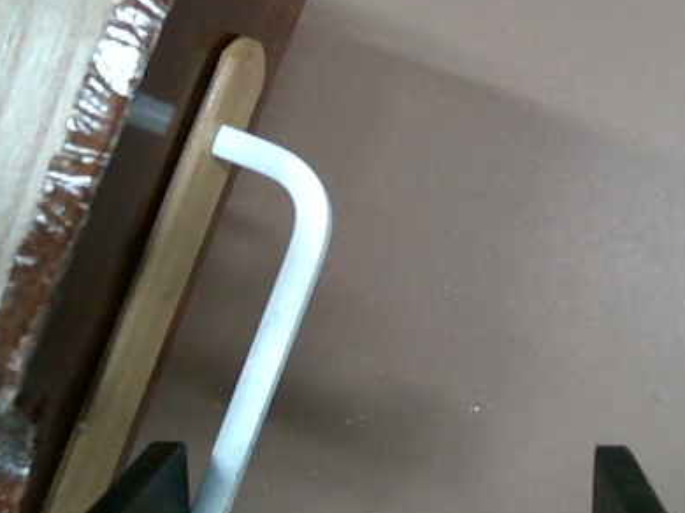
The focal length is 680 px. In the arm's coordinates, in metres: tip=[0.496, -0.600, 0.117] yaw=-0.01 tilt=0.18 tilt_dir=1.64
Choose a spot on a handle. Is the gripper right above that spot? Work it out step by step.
Handle: at (274, 322)
Where the gripper would land: (417, 397)
Error right in the image ≈ -0.019 m
Error up in the image ≈ 0.040 m
Image right, in the arm's axes = (cos(yaw), sin(yaw)) = (cos(-0.01), sin(-0.01)) = (1.000, -0.010)
Image up, in the arm's axes = (-sin(yaw), cos(yaw)) = (0.010, 1.000)
Move = error right × image right + error up × image up = -0.019 × (1.000, -0.010) + 0.040 × (0.010, 1.000) = (-0.019, 0.040) m
Goal = tip + move = (0.496, -0.600) + (-0.019, 0.040) = (0.477, -0.560) m
Length of the move = √((-0.019)² + 0.040²) = 0.044 m
Lined up (within 0.02 m)? 0.044 ≥ 0.02, so no
